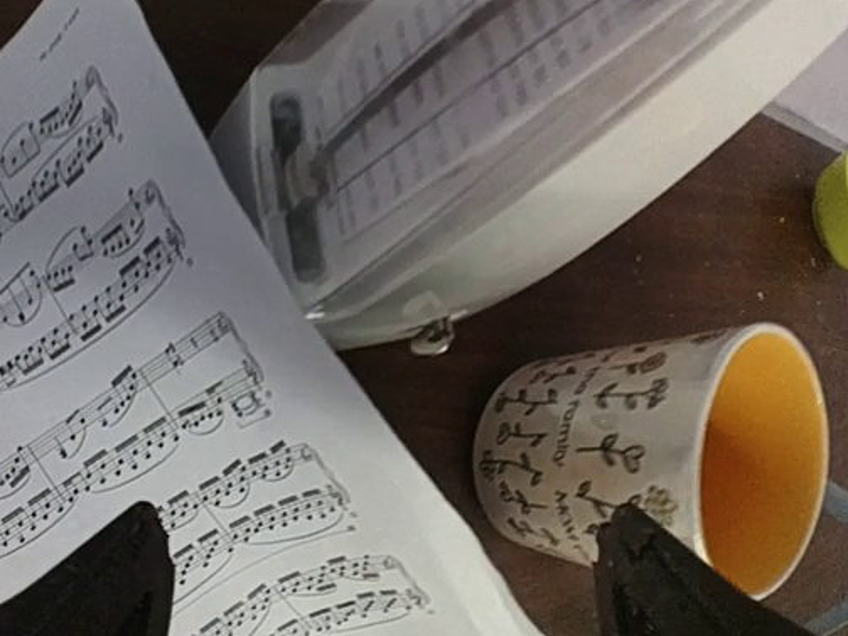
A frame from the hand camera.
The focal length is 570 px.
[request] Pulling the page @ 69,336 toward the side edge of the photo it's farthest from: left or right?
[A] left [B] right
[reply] B
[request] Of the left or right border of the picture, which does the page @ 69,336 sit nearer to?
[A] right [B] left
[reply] B
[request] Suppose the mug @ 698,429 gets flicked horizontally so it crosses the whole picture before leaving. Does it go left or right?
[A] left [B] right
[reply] A
